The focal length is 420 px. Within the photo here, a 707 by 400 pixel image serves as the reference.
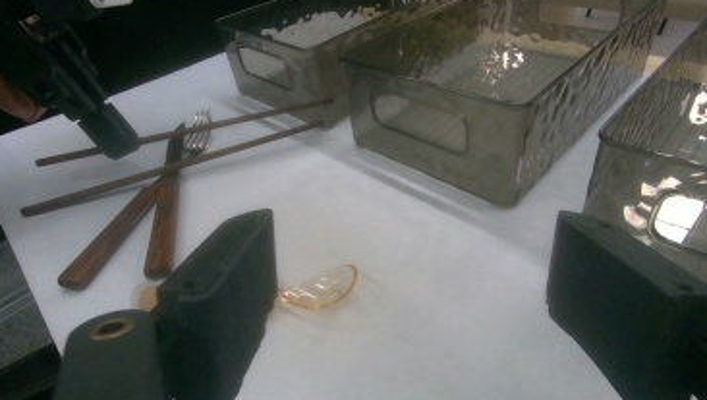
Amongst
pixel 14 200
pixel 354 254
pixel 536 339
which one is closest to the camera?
pixel 536 339

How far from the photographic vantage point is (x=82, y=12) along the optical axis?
0.286 metres

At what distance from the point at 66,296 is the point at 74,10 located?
0.186 meters

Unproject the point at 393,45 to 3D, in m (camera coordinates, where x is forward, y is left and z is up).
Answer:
(0.352, -0.034, 0.129)

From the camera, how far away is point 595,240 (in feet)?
0.259

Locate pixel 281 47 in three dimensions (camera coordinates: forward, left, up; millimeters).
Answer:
(360, 61, 129)

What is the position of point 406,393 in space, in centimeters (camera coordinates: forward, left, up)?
(19.2, -2.5, -9.0)

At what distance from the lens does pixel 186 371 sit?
6.9cm

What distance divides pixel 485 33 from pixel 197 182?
0.338 meters

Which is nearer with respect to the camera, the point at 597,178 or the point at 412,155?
the point at 597,178

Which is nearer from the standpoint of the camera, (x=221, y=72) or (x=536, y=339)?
(x=536, y=339)

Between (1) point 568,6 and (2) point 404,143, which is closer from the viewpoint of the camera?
(2) point 404,143

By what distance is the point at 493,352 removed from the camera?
20.1 cm

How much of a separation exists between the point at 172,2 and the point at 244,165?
2.517 feet

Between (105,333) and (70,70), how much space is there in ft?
1.103

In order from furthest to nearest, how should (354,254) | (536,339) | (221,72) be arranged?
(221,72), (354,254), (536,339)

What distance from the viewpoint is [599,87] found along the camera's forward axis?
0.311m

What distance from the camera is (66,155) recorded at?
0.398m

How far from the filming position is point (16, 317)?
113.9 centimetres

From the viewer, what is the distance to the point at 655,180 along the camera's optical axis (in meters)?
0.185

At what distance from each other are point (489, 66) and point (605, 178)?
0.276 meters

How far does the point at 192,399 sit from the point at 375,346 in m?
0.154

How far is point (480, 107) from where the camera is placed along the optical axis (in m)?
0.242
